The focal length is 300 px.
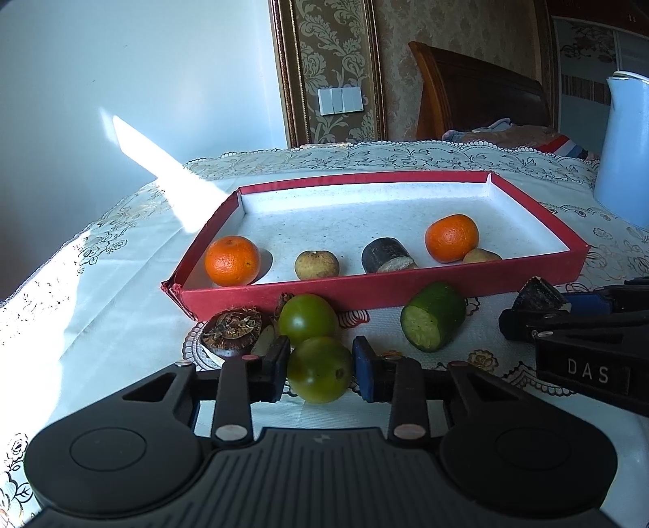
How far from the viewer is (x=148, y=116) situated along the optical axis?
0.673 metres

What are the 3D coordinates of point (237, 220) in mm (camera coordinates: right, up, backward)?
(-91, 54, -320)

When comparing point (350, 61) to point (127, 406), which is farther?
point (350, 61)

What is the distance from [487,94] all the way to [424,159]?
4.073ft

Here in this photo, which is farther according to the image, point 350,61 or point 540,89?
point 540,89

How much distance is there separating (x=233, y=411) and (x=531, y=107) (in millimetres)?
2500

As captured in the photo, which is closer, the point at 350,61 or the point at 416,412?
the point at 416,412

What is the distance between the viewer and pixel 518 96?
1.445 m

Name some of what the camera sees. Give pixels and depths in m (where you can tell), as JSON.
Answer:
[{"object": "brown water chestnut", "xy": [232, 331]}, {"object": "red tray", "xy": [406, 286], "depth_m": 0.181}, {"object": "green tomato", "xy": [319, 370], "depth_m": 0.134}, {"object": "pale blue jug", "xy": [627, 154]}, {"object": "light switch", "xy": [340, 102], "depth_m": 0.889}, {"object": "green cucumber chunk", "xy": [433, 323], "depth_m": 0.152}]

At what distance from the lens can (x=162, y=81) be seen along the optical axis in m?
0.644

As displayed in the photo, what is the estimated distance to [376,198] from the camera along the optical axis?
0.339 meters

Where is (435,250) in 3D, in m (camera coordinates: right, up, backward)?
(0.086, 0.015, -0.216)

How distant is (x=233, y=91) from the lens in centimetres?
76.3

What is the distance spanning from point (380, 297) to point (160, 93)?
0.851 m

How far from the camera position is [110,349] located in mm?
181

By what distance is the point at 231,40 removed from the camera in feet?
2.213

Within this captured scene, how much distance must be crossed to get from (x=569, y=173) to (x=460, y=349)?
0.556 metres

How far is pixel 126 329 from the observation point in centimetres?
19.9
